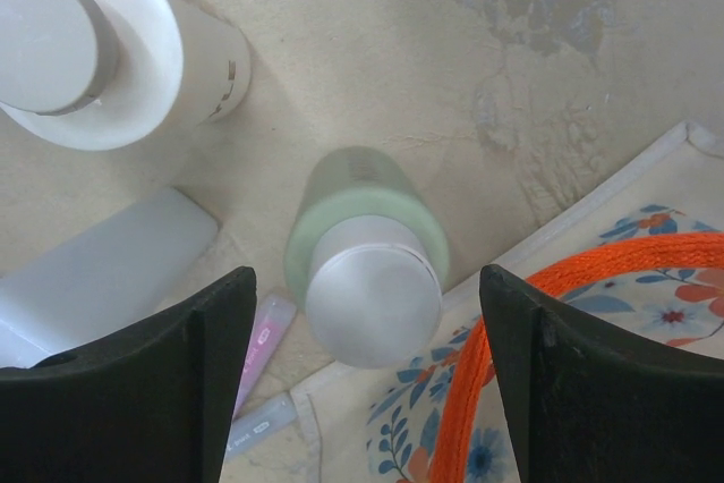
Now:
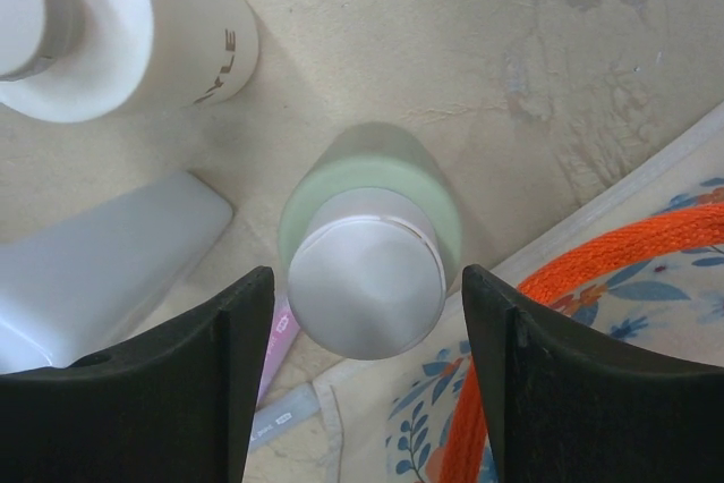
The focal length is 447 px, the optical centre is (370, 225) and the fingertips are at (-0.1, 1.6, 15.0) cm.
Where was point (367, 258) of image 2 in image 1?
[378, 281]
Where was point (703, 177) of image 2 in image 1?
[642, 204]
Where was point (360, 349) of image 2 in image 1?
[369, 359]
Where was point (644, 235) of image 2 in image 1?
[601, 259]
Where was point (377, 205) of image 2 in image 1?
[384, 233]
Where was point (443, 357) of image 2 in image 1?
[416, 365]
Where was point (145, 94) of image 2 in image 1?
[166, 125]
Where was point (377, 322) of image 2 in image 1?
[385, 335]
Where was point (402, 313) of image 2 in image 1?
[406, 327]
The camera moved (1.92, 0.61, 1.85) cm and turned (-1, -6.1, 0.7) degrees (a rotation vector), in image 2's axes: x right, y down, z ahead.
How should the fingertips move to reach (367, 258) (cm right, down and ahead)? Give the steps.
Same point in image 1: (378, 281)
Lens distortion: small
Without the rotation = (378, 281) rotated by (1, 6.1, -0.7) degrees = (426, 273)
Disparity in x = 426 - 367 = 59 px
Pixels from centre = 426 - 370 = 56 px
Depth = (focal length * move right - pixels from centre * move ahead) / disparity = (447 * 1.92 - 56 * 1.85) / 59 = (858.24 - 103.6) / 59 = 754.64 / 59 = 12.8 cm
Right of the camera = (x - centre x) * depth / focal length = (367 - 370) * 12.8 / 447 = -0.1 cm
Down from the camera = (y - centre y) * depth / focal length = (258 - 225) * 12.8 / 447 = 0.9 cm
From the fingertips = (right, down, depth) - fingertips = (-0.1, 0.9, 12.8) - (-0.1, 1.6, 15.0) = (0.0, -0.7, -2.2) cm
Would closing now pinch that exact spot? no
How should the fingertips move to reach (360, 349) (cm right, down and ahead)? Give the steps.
Same point in image 1: (369, 359)
Lens distortion: small
Without the rotation = (369, 359) rotated by (1, 6.1, -0.7) degrees = (418, 351)
Disparity in x = 418 - 360 = 58 px
Pixels from centre = 418 - 370 = 48 px
Depth = (focal length * move right - pixels from centre * move ahead) / disparity = (447 * 1.92 - 48 * 1.85) / 58 = (858.24 - 88.8) / 58 = 769.44 / 58 = 13.3 cm
Right of the camera = (x - centre x) * depth / focal length = (360 - 370) * 13.3 / 447 = -0.3 cm
Down from the camera = (y - centre y) * depth / focal length = (349 - 225) * 13.3 / 447 = 3.7 cm
From the fingertips = (right, down, depth) - fingertips = (-0.3, 3.7, 13.3) - (-0.1, 1.6, 15.0) = (-0.2, 2.1, -1.7) cm
Would closing now pinch that exact spot? maybe
